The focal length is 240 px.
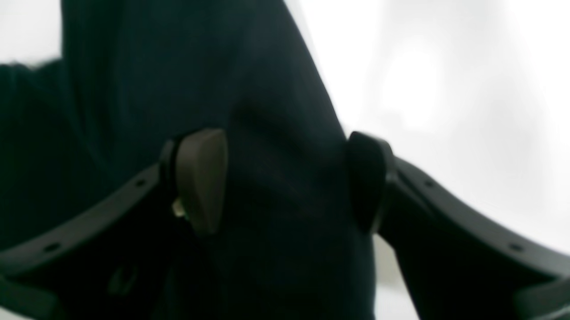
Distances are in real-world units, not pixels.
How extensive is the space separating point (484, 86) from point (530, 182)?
49 mm

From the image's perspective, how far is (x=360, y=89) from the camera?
0.13m

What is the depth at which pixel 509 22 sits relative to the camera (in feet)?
0.38

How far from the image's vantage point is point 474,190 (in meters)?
0.12

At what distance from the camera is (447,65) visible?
4.77 inches

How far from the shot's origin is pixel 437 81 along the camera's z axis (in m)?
0.12

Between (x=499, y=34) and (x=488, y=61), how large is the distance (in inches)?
0.54

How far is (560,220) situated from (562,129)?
41 mm

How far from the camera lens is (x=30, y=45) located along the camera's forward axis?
196mm

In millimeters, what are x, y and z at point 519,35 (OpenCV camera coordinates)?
(111, -59, 113)

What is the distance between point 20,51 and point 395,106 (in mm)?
294

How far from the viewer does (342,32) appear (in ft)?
0.44

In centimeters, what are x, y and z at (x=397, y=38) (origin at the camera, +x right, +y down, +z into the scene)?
(5.9, -6.4, 12.8)

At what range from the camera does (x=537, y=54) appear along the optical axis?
11.2 cm

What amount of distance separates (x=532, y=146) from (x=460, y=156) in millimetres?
30

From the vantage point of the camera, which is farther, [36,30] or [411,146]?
[36,30]

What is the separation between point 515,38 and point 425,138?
61 mm

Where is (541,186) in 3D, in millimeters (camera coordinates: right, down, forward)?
(116, 12, 109)

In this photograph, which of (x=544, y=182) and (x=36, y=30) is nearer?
(x=544, y=182)

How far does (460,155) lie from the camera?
11.9cm

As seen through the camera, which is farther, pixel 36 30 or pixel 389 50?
pixel 36 30
